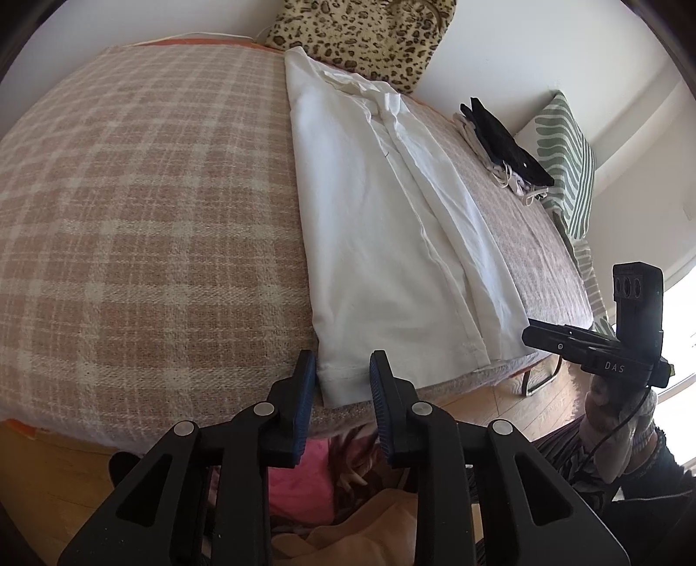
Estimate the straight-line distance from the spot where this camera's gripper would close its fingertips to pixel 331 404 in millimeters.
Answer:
25

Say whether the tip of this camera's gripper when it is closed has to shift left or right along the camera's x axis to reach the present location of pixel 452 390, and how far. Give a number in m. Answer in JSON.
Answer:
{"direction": "right", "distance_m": 0.072}

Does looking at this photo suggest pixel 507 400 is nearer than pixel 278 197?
No

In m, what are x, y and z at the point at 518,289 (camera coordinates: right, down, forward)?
(0.203, 0.002, 0.258)

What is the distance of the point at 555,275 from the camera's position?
1.248 feet

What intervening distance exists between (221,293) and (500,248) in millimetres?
304

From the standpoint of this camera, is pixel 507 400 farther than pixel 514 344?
Yes

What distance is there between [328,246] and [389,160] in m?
0.15

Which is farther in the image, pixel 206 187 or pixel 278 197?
pixel 278 197

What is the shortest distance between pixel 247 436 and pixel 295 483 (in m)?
0.42

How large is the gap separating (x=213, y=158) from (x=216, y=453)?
0.18 m

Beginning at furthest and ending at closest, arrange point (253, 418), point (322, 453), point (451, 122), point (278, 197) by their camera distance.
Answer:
1. point (451, 122)
2. point (322, 453)
3. point (278, 197)
4. point (253, 418)

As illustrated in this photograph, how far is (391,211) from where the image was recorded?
19.5 centimetres

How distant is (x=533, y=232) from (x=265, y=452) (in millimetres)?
564

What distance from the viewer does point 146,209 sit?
0.12 m

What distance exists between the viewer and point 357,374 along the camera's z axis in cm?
12.3

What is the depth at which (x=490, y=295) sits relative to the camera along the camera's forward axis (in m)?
0.20

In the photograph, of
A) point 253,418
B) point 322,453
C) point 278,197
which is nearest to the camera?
point 253,418

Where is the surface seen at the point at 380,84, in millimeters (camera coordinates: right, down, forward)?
(72, -381, 387)

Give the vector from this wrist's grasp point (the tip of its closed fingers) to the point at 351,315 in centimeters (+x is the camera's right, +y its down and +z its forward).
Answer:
(0.5, -2.1, 0.7)

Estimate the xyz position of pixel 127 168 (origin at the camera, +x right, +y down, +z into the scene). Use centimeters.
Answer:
(-14.5, -8.1, 12.2)

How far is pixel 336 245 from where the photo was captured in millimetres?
156

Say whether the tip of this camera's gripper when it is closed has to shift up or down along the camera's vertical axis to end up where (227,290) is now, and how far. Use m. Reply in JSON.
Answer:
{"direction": "up", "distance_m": 0.034}

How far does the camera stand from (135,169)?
0.12m

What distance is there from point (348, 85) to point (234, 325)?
34.5 cm

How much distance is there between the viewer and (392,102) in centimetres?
28.8

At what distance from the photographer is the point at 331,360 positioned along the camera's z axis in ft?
0.40
